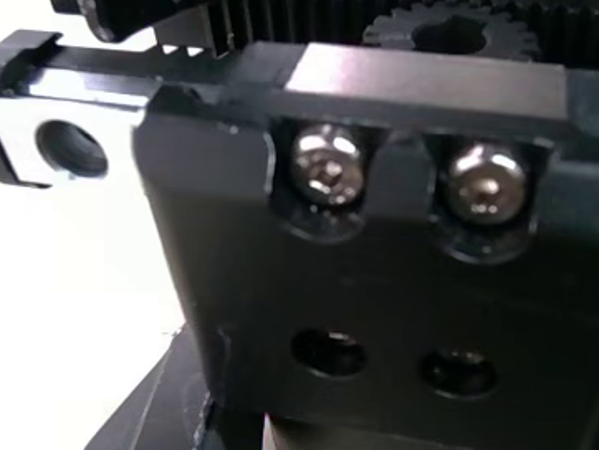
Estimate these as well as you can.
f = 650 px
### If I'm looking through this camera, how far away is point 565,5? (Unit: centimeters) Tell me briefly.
That's 6.3 cm.

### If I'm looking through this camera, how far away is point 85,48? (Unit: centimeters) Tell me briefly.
I'd estimate 6.6 cm.

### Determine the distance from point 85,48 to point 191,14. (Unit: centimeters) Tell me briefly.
Roughly 1.2 cm.

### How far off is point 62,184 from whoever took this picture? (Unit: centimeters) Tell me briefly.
Close to 6.6 cm.

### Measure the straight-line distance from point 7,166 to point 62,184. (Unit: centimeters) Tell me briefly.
roughly 0.5 cm

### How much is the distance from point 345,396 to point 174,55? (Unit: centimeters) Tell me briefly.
Close to 3.5 cm.

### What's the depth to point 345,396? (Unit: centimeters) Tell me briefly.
Its depth is about 5.5 cm.

